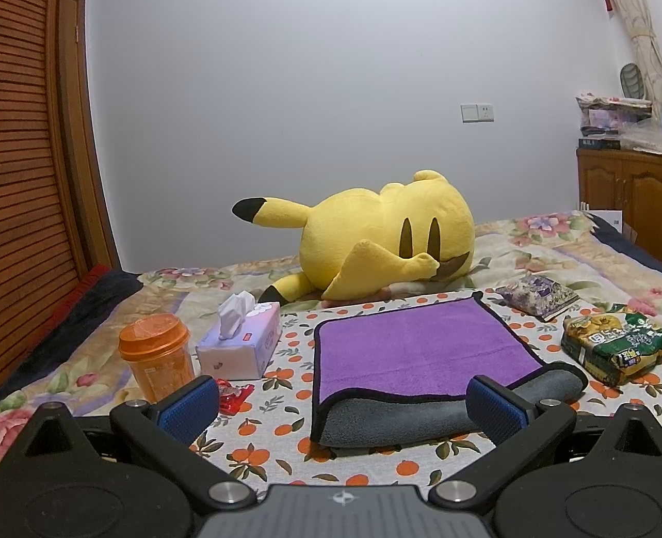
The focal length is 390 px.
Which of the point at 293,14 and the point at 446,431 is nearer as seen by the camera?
the point at 446,431

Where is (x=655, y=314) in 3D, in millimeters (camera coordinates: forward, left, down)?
(511, -589, 74)

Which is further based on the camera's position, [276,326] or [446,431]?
[276,326]

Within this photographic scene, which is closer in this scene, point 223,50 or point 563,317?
point 563,317

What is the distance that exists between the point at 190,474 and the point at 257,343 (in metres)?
0.46

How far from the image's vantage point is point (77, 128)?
1.56 metres

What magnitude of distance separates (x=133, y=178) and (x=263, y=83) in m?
0.84

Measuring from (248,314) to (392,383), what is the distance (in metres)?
0.26

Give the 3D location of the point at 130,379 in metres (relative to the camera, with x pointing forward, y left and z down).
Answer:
(0.559, 0.335, 0.178)

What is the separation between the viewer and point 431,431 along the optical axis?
1.141 ft

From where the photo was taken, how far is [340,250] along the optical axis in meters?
0.77

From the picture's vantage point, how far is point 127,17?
1556 mm

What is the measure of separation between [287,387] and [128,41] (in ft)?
6.78

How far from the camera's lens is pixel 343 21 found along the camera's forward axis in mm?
1611

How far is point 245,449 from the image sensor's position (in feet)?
1.22

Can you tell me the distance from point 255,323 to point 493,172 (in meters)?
1.67

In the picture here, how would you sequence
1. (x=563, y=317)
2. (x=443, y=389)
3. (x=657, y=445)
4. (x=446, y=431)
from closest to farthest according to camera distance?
(x=657, y=445) → (x=446, y=431) → (x=443, y=389) → (x=563, y=317)

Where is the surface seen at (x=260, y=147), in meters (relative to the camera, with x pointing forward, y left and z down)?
(1.789, 0.345, -0.593)

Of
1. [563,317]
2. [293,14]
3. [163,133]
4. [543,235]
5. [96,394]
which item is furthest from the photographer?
[163,133]

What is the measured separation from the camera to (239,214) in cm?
82.1

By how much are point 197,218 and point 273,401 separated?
160.9 cm

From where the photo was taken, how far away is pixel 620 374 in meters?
0.34

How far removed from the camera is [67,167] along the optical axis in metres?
0.83
